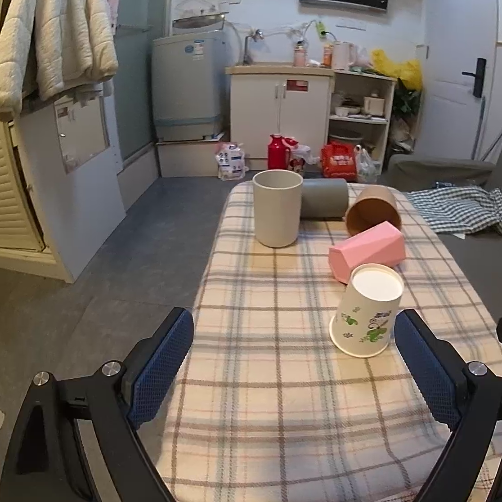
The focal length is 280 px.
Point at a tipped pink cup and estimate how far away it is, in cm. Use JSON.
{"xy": [367, 250], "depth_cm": 34.8}
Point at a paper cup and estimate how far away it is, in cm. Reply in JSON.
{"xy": [367, 309], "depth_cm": 24.2}
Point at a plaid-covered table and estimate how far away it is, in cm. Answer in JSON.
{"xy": [268, 401], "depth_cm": 22.5}
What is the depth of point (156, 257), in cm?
117.0
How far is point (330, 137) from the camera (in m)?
2.01
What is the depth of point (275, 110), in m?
1.83
